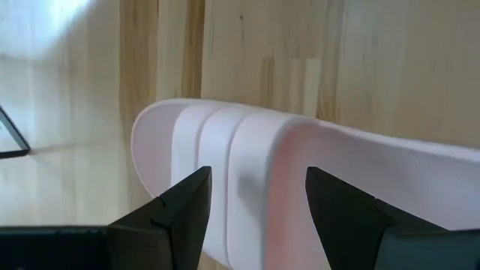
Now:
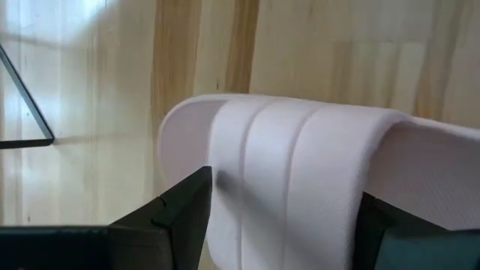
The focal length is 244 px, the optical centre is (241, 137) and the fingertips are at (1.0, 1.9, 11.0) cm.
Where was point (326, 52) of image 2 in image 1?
[255, 65]
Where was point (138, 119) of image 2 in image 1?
[109, 126]
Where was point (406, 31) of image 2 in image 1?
[308, 48]
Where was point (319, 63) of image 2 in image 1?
[251, 73]
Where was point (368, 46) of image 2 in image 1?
[283, 60]
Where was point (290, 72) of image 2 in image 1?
[231, 81]
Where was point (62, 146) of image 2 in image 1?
[39, 156]
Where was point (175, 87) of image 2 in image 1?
[141, 96]
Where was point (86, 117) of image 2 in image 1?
[61, 126]
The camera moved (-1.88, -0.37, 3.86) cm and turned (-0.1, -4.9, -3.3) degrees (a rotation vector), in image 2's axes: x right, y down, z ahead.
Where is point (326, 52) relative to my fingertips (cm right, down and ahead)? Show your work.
In image 1: (255, 65)
Lens distortion: small
With the camera's turn undone = (255, 65) rotated by (0.1, 4.9, 3.3) degrees = (280, 65)
Parallax in x = 280 - 326 = -46 px
Pixels from centre = 280 - 241 = 39 px
Depth = (focal length × move right - pixels from centre × move ahead) / parallax = (244 × (-1.88) - 39 × 3.86) / (-46) = (-458.72 - 150.54) / (-46) = -609.26 / (-46) = 13.2 cm
Right of the camera = (x - centre x) × depth / focal length = (326 - 241) × 13.2 / 244 = 4.6 cm
Down from the camera = (y - centre y) × depth / focal length = (52 - 137) × 13.2 / 244 = -4.6 cm
From the fingertips = (right, down, depth) - fingertips = (4.6, -4.6, 13.2) - (1.0, 1.9, 11.0) = (3.6, -6.5, 2.2) cm
Is that point where the fingertips would close? no
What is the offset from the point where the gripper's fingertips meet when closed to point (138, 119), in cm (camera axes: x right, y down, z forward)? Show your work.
In image 1: (109, 126)
Lens distortion: small
With the camera's turn undone = (109, 126) rotated by (0.1, 4.9, 3.3) degrees = (136, 119)
Parallax in x = 136 - 138 = -2 px, too small to triangulate
Depth by eye ≈ 20.2 cm
Right of the camera = (x - centre x) × depth / focal length = (138 - 241) × 20.2 / 244 = -8.5 cm
Down from the camera = (y - centre y) × depth / focal length = (119 - 137) × 20.2 / 244 = -1.5 cm
From the fingertips = (right, down, depth) - fingertips = (-8.5, -1.5, 20.2) - (1.0, 1.9, 11.0) = (-9.5, -3.4, 9.2) cm
Is that point where the fingertips would close? no
